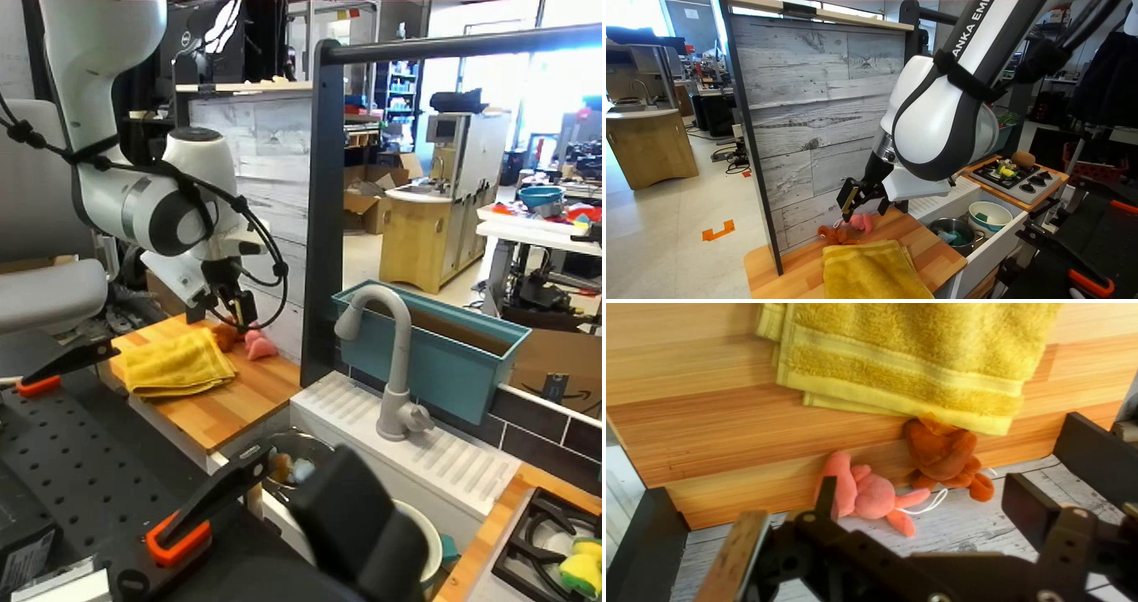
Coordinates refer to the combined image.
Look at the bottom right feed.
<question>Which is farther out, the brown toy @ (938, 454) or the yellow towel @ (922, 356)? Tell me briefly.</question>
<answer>the brown toy</answer>
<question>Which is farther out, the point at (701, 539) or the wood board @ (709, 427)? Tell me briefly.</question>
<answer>the point at (701, 539)</answer>
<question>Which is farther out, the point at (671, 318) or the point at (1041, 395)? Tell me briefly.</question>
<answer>the point at (1041, 395)</answer>
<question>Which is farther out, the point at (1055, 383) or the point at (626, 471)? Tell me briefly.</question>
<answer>the point at (1055, 383)</answer>
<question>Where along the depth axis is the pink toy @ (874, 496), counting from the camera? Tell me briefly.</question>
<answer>22.3 cm from the camera.</answer>
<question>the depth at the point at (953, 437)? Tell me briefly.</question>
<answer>Estimated at 21.1 cm.</answer>
